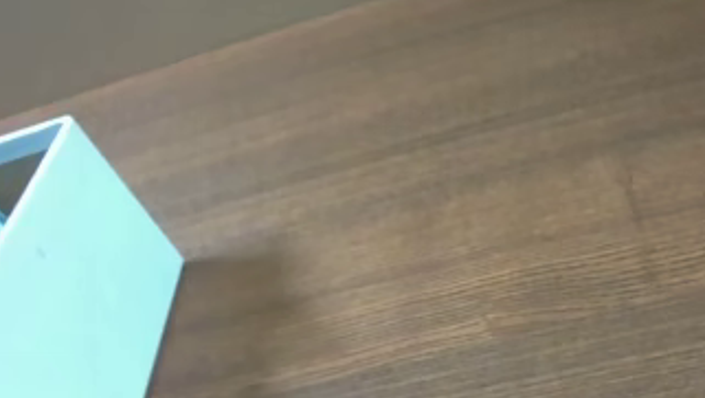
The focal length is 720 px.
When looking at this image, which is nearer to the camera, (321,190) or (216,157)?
(321,190)

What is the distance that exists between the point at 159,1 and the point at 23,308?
391mm

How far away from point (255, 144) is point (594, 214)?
0.251 meters

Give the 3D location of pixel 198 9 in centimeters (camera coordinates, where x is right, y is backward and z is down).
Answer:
(-12.4, -63.3, -15.8)

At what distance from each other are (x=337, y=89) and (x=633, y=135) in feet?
0.747

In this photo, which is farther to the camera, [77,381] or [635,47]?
[635,47]

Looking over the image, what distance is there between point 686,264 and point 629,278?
0.025 m

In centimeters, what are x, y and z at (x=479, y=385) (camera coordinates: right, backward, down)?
(5.2, -28.4, 7.6)

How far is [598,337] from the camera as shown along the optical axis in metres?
0.277

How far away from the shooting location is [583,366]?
10.61 inches

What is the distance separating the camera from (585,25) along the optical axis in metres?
0.459

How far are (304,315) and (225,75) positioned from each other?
0.302m

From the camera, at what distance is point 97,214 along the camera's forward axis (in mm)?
361

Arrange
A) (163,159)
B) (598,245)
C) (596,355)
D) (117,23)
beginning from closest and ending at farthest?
(596,355), (598,245), (163,159), (117,23)

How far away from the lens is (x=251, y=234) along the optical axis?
0.424 meters

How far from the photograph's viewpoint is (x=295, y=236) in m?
0.406

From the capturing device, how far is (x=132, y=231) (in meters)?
0.385

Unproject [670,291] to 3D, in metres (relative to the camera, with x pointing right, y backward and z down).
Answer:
(0.132, -0.278, 0.038)

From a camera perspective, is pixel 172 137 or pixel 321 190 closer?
pixel 321 190

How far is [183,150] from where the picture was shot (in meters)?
0.532

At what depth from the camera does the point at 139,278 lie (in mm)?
377

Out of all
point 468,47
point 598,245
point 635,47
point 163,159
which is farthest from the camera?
point 163,159

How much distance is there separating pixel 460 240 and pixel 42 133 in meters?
0.205
